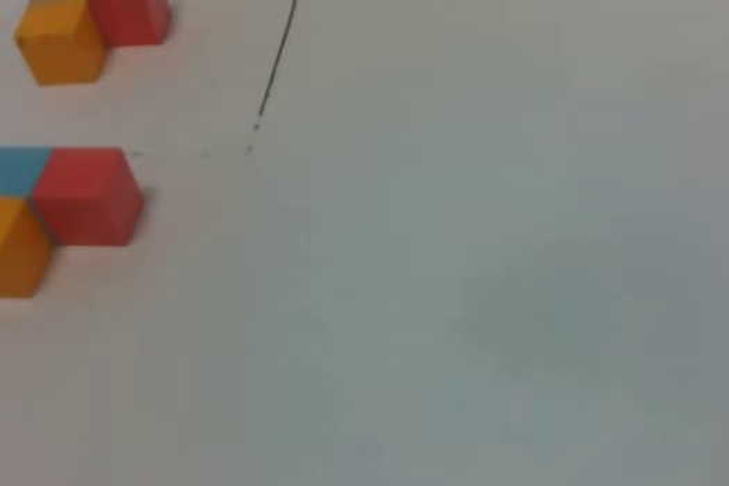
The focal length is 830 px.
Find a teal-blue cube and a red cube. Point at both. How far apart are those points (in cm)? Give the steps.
Teal-blue cube: at (22, 165), depth ≈ 43.6 cm
Red cube: at (88, 197), depth ≈ 42.1 cm
Gap across the image ≈ 4.4 cm
Depth gap = 43.6 − 42.1 = 1.5 cm
Distance = √(gap across the image² + depth gap²) = √(4.4² + 1.5²) = 4.6 cm
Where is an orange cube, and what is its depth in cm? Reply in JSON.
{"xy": [57, 35], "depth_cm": 49.8}
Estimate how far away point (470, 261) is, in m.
0.434
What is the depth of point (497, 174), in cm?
47.1
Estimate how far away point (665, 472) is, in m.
0.358
